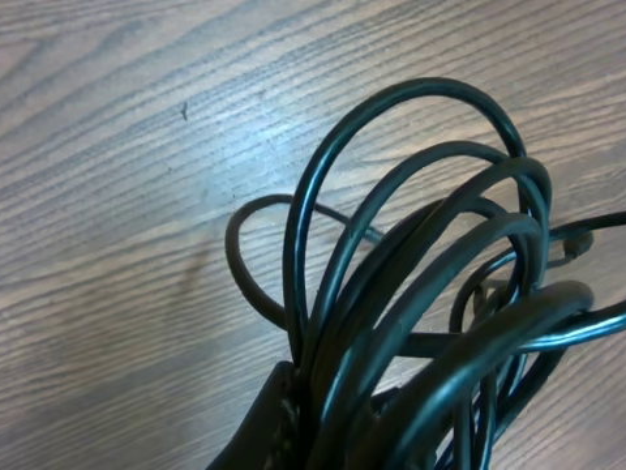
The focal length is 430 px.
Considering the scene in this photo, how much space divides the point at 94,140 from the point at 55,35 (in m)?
0.06

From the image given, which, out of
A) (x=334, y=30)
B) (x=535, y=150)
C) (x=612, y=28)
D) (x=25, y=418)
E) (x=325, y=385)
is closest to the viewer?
(x=325, y=385)

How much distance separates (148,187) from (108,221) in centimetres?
2.9

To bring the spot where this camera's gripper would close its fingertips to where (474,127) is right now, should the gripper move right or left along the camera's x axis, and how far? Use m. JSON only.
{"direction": "right", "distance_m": 0.115}

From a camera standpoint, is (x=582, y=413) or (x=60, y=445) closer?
(x=60, y=445)

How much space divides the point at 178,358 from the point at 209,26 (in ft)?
0.66

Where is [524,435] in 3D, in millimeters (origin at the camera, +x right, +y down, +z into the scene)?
(156, 147, 305)

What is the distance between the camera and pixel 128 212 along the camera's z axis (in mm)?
245

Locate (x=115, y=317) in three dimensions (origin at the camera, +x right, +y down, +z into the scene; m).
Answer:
(-0.112, 0.047, 0.242)

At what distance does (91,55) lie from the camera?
242mm

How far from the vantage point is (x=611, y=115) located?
33.3cm

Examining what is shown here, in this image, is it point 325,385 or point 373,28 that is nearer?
point 325,385

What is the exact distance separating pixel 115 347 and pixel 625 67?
430mm

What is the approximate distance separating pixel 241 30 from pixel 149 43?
56 mm

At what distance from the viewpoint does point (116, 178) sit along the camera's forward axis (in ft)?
0.80

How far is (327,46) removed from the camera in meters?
0.28

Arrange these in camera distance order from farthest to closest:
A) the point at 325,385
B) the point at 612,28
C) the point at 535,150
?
the point at 612,28 > the point at 535,150 > the point at 325,385

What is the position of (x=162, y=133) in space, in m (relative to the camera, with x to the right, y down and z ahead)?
(-0.089, -0.060, 0.251)

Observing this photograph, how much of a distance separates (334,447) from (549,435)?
1.048ft

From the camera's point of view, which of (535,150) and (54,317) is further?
(535,150)

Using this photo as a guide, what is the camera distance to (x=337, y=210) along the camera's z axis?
275 mm

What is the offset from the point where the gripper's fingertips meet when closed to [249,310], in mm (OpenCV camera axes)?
(-39, 12, 165)

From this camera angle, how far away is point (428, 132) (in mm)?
293

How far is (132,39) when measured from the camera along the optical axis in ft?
0.81

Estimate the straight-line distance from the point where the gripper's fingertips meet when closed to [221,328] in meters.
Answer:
0.17

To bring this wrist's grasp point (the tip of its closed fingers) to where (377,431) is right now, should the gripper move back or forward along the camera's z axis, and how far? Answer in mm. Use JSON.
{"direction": "back", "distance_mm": 33}

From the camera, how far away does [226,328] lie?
25.6 centimetres
